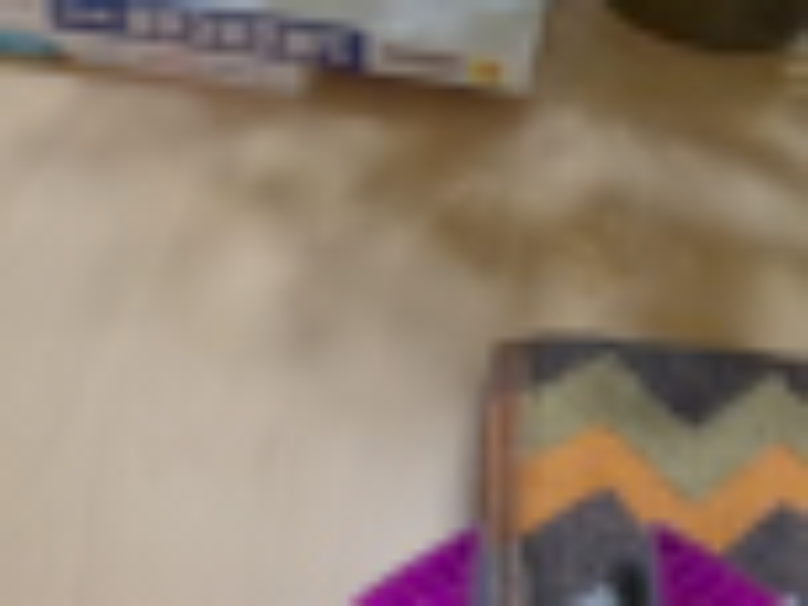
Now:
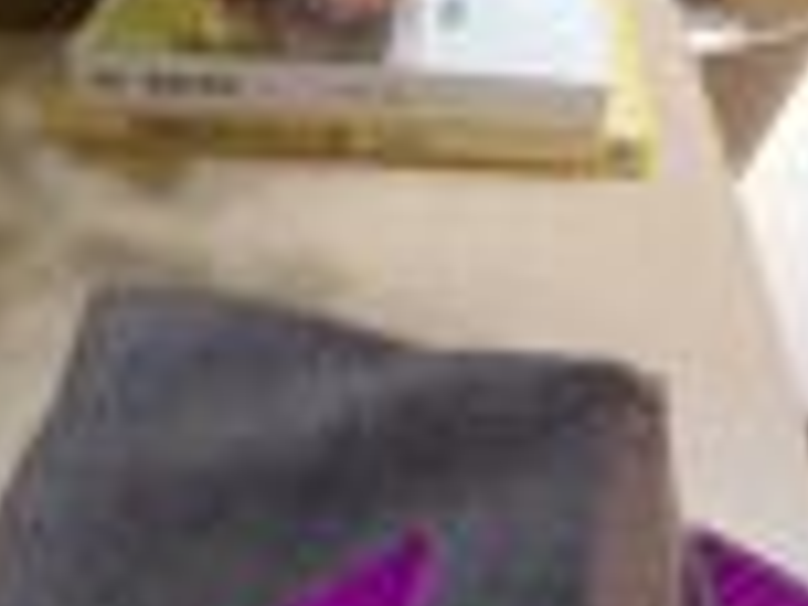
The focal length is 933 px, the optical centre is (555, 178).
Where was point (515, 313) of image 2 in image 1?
out of view
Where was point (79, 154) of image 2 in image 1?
out of view
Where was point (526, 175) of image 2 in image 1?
out of view
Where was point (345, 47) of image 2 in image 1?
out of view
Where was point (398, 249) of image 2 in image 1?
out of view
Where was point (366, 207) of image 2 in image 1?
out of view
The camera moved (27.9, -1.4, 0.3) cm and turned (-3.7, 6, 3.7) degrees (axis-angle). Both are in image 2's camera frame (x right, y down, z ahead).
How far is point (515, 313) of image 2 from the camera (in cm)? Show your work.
In image 1: out of view, so can't triangulate
Depth ≈ 30.4 cm
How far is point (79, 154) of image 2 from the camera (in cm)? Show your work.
In image 1: out of view, so can't triangulate
Depth ≈ 33.3 cm
